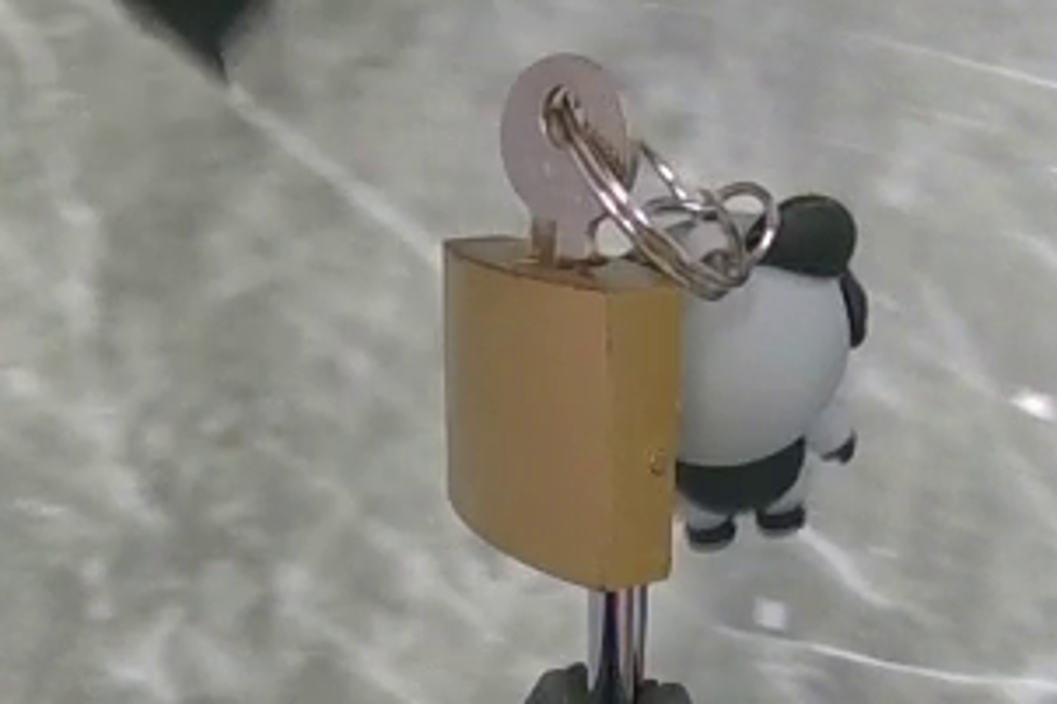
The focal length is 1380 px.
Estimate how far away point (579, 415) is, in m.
0.112
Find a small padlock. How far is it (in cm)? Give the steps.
Pixel: (558, 330)
Edge pixels: (563, 57), (563, 579)
Span in pixels = 579 − 57 = 522 px
Actual span ≈ 4.4 cm
Depth = focal length × actual span / span in pixels = 1380 × 4.4 / 522 = 11.6 cm
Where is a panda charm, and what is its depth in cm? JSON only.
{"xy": [768, 348], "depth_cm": 13.1}
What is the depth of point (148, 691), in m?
0.355
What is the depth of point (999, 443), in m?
0.407
